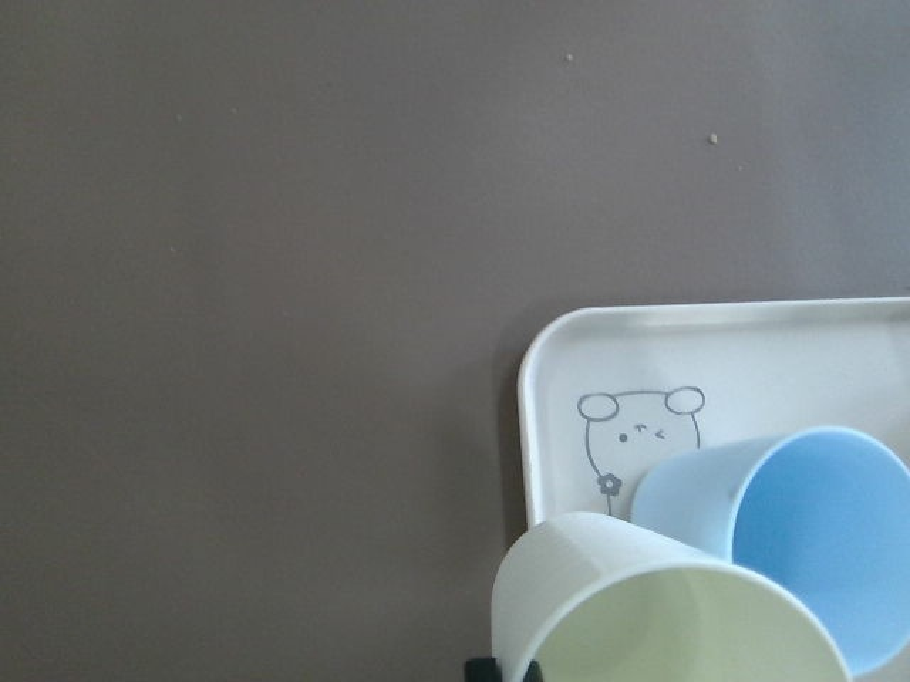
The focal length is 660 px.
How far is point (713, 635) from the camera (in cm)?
20.1
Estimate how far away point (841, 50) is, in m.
0.34
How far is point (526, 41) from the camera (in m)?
0.30
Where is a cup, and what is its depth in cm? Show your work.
Location: (680, 624)
Opposite edges: (492, 597), (792, 597)
Apparent size = 792 − 492 = 300 px
Physical size ≈ 9.1 cm
Depth = focal length × physical size ÷ apparent size = 660 × 9.1 ÷ 300 = 20.0 cm
